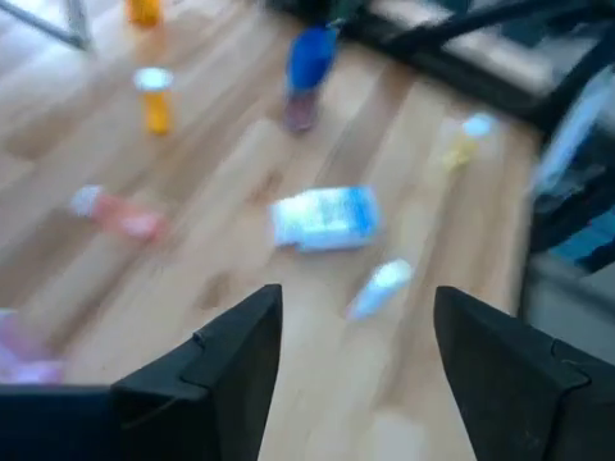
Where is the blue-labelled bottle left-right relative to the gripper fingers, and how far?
left by 0.013 metres
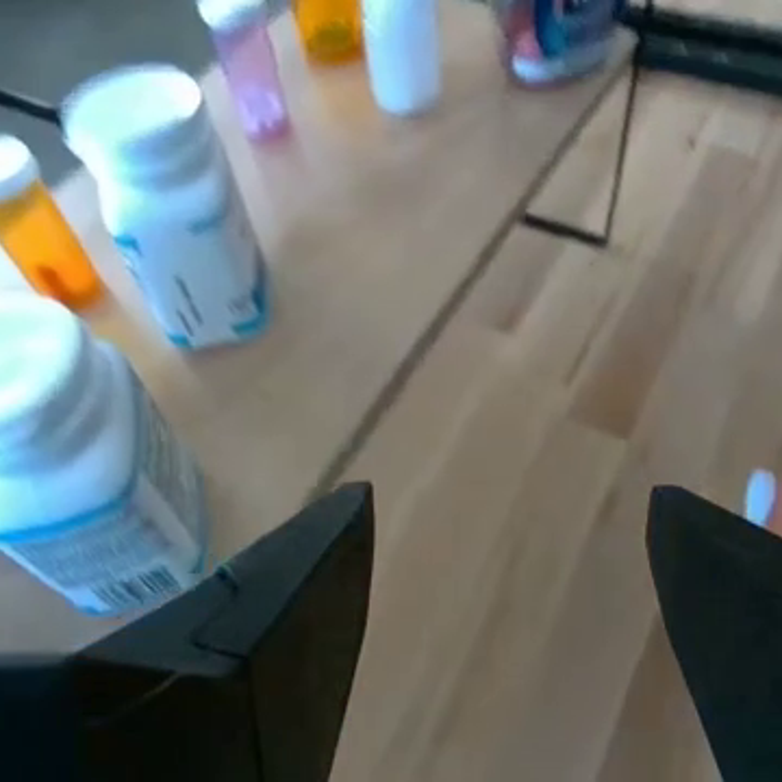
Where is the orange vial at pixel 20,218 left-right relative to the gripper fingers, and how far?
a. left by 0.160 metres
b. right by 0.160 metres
a
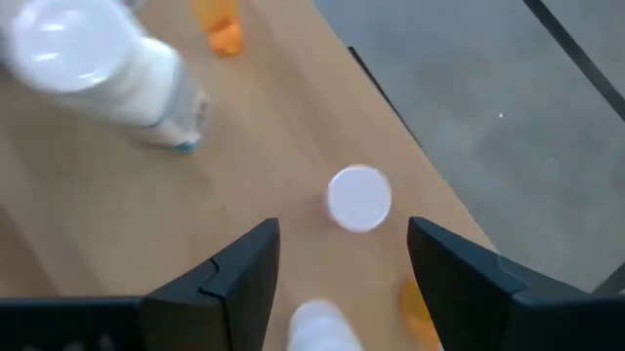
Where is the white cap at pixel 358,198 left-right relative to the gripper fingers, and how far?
right by 0.006 metres
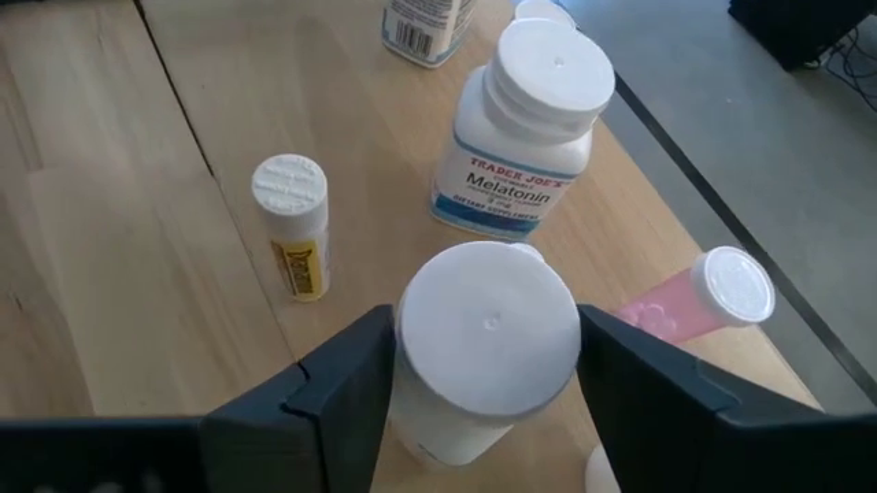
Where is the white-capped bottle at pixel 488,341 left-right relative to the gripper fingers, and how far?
left by 0.002 metres
